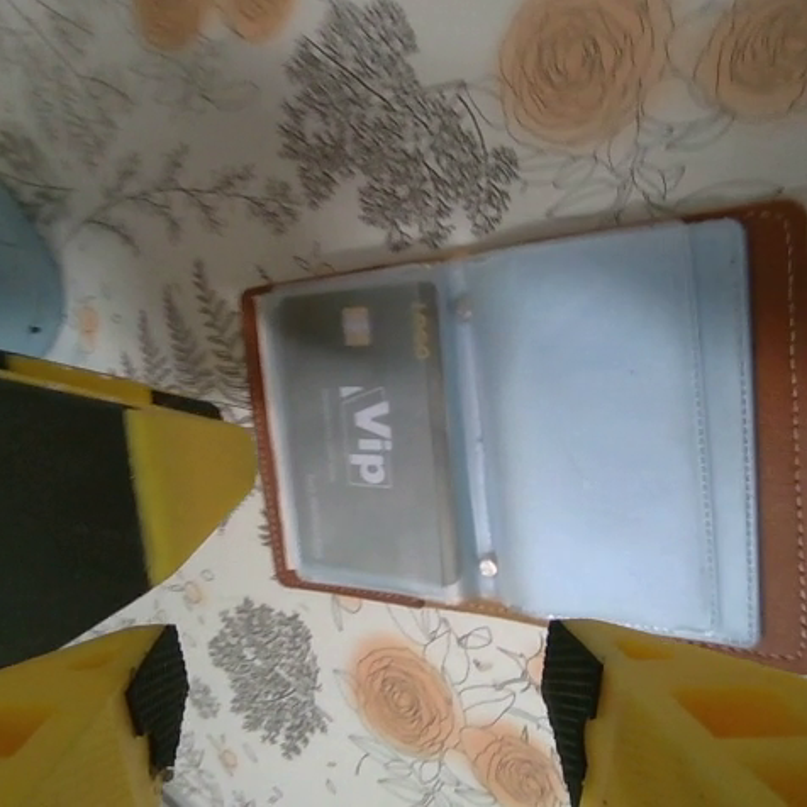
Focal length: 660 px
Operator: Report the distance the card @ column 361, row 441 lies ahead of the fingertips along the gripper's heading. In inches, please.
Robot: 4.1in
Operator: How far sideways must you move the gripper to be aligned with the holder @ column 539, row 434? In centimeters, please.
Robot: Right: 4.5cm
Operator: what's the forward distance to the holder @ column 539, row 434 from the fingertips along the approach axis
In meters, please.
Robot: 0.078m
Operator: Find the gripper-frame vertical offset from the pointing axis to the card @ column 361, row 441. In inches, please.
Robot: Down: 0.9in
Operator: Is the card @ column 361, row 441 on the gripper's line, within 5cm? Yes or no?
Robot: Yes
